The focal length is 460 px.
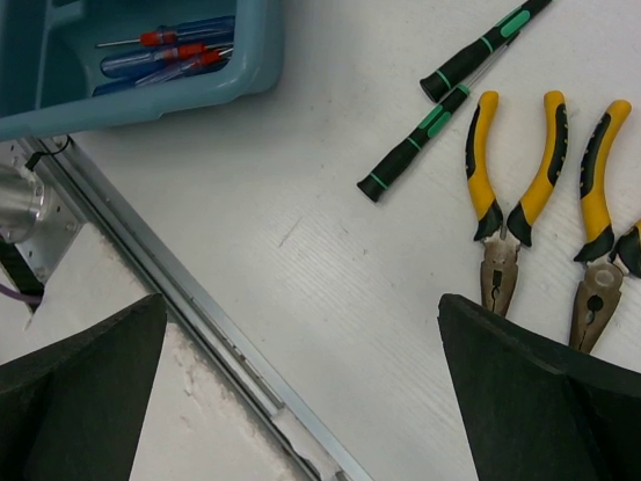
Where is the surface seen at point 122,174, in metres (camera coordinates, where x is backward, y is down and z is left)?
(-0.441, -0.065, 0.196)

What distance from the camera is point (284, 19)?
15.00 inches

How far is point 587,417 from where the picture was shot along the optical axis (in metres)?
0.072

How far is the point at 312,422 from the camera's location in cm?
33.5

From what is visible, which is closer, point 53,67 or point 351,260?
point 351,260

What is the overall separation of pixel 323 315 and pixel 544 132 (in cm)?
19.2

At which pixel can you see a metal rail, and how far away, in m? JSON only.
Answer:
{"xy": [218, 335], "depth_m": 0.379}

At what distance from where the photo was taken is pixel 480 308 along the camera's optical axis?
12.5 cm

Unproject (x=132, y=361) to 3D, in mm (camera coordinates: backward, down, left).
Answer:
(-119, 32, 50)

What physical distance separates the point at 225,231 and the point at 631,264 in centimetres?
28.3

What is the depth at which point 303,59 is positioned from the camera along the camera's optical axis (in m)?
0.370

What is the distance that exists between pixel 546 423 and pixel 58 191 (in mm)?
502

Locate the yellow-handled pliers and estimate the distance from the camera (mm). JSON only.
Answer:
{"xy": [483, 177], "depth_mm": 291}

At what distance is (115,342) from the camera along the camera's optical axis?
0.108 metres

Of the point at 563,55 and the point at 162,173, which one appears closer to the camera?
the point at 563,55

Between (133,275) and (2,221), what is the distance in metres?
0.167

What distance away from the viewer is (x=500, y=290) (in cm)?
28.1

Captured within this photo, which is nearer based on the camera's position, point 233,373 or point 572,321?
point 572,321

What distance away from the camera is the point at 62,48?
0.440 meters
